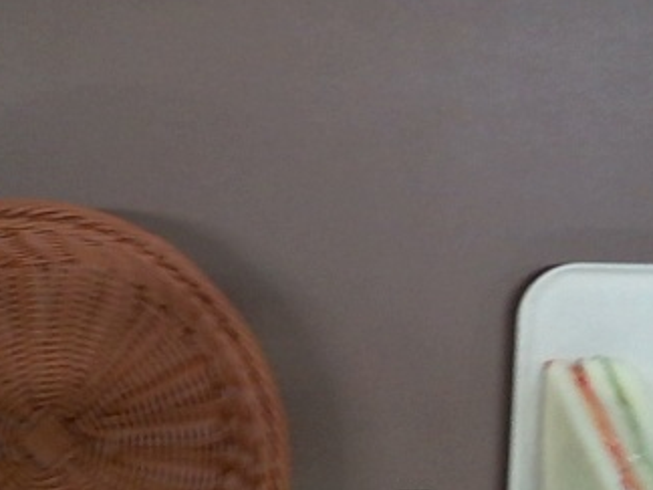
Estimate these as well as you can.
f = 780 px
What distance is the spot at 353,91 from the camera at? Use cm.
46.3 centimeters
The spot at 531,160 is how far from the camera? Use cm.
46.9 centimeters
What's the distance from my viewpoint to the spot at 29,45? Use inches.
17.9 inches
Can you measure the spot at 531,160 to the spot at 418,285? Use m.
0.099 meters
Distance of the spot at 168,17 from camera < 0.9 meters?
Yes
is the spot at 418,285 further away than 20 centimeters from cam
Yes
